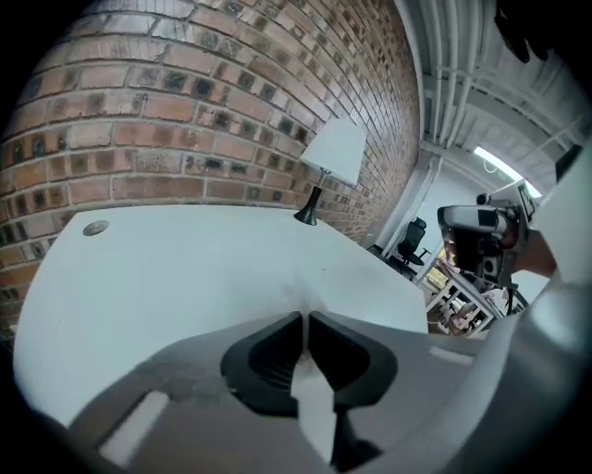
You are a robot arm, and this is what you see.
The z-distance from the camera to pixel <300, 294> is 21.0 cm.
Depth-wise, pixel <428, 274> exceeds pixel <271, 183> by 219.0 cm.
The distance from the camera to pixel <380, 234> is 312.8 cm.
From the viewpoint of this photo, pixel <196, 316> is 12.0 cm away.
